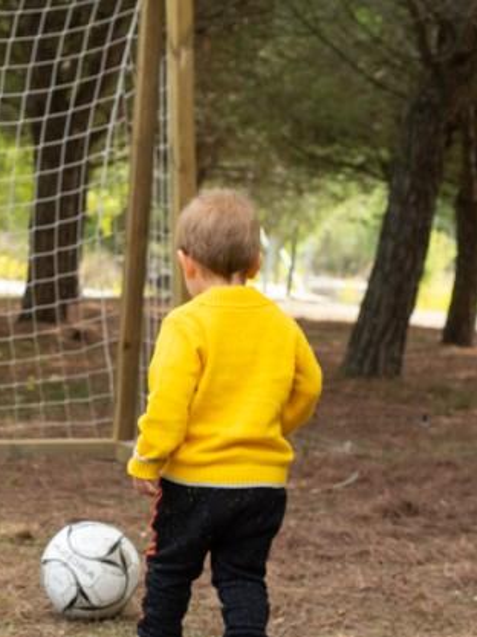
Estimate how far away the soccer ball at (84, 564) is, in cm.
856.0
